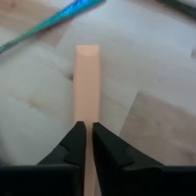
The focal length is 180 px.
Along the gripper's pointing direction, the orange-handled fork at pixel (87, 76) lies ahead of the fingertips by 2.3cm.
In this camera frame, the fingers aim at the orange-handled fork at pixel (87, 76) once they move up.
